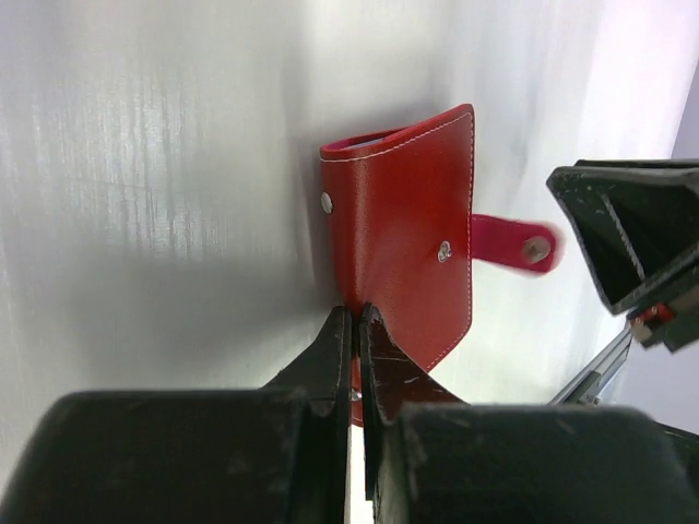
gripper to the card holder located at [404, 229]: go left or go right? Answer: The answer is right.
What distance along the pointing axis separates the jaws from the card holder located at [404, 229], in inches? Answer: About 0.9 in, forward only.
